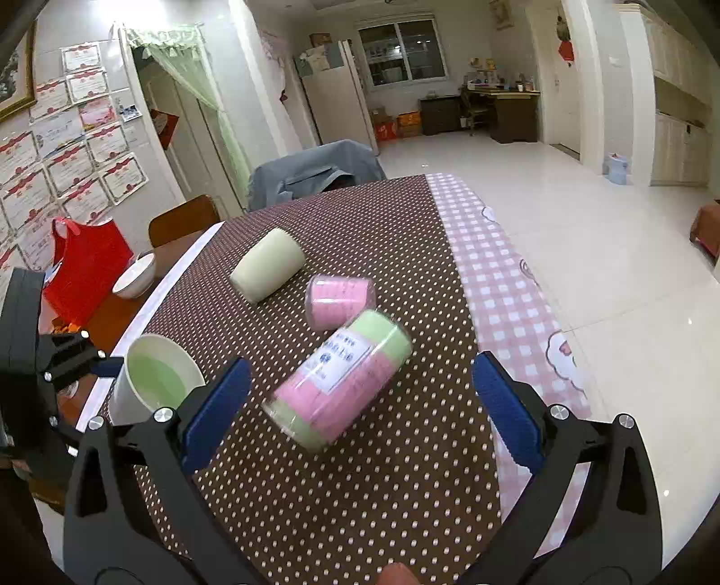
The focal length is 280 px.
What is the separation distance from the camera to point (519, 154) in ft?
8.542

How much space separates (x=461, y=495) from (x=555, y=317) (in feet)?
0.694

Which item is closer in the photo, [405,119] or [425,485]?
[425,485]

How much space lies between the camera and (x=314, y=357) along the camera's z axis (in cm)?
22.3

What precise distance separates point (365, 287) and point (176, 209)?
42.23 inches

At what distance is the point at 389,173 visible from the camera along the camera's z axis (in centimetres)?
285.7

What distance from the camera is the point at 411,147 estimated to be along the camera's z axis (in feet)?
11.584

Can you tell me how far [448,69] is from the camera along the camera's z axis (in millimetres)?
3522

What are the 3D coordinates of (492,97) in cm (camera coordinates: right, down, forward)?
(169.0, -230.7, 270.0)

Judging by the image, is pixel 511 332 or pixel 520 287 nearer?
pixel 511 332

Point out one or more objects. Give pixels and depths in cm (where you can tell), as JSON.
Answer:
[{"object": "red bag", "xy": [86, 270]}, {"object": "white bowl", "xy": [135, 281], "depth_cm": 54.3}]

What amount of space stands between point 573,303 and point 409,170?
7.374 ft

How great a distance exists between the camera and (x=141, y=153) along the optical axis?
1.048 m

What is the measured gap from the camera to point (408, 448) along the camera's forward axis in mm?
200

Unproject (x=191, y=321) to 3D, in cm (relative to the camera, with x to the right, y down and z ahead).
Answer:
(-29.5, 7.6, 41.6)

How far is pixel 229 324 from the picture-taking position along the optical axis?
15.09 inches

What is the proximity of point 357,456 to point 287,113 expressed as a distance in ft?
9.142

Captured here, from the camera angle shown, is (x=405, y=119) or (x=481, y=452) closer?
(x=481, y=452)
